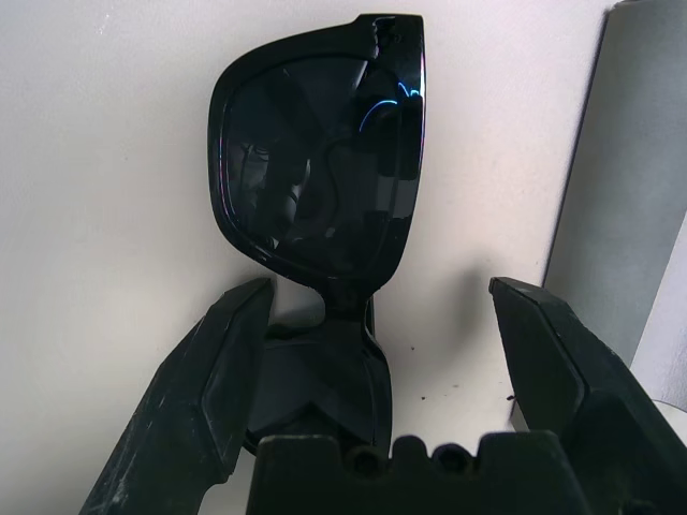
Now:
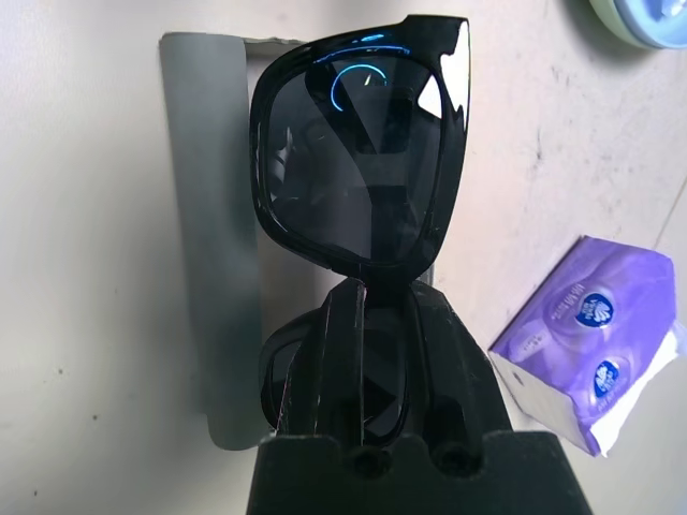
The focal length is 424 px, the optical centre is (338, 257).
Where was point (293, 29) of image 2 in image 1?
out of view
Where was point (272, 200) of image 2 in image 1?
moved
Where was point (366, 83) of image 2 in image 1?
moved
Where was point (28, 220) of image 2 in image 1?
[437, 193]
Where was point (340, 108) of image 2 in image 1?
moved
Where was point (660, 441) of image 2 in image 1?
out of view
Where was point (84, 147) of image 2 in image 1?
[506, 121]
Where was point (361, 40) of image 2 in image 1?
moved
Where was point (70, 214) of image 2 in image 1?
[472, 191]
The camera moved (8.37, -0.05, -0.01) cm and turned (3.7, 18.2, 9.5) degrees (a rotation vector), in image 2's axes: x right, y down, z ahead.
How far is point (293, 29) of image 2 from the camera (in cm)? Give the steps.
In image 1: out of view, so can't triangulate
Estimated depth ≈ 16.1 cm
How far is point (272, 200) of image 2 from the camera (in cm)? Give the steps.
In image 1: it moved, so can't triangulate
Estimated depth ≈ 10.9 cm
